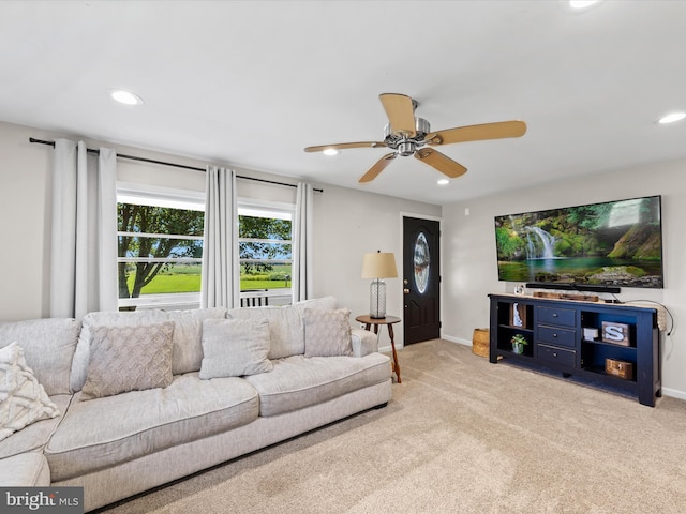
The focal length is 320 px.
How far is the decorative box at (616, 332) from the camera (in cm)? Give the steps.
Endpoints: (601, 333), (630, 333)
Actual size ≈ 29.9 cm
Size in pixels = 630 - 601 = 29 px
Distance from the camera = focal length × actual size / size in pixels = 320 × 29.9 / 29 = 329.9 cm
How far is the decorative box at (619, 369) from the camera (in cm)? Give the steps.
Endpoints: (604, 366), (634, 372)
Actual size ≈ 30.8 cm
Size in pixels = √((634 - 604)² + (372 - 366)²) = 31 px
Distance from the camera = focal length × actual size / size in pixels = 320 × 30.8 / 31 = 317.9 cm
